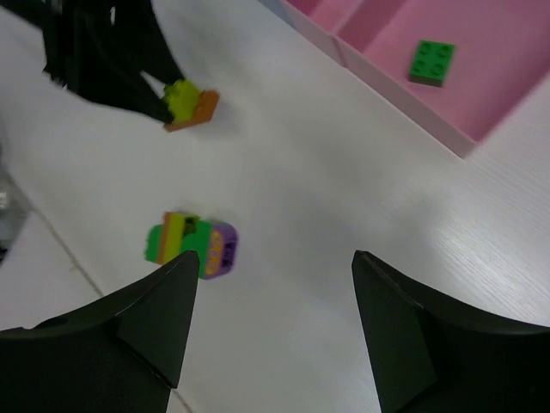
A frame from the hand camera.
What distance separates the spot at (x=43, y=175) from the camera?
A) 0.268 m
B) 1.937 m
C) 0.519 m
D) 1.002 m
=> C)
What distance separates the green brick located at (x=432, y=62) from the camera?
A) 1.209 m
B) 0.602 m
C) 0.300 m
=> C)
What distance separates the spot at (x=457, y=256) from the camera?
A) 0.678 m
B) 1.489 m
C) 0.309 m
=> C)
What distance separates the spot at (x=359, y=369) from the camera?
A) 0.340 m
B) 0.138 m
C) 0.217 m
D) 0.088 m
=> A)
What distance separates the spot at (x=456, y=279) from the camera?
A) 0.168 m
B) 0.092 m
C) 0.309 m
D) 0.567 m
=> C)
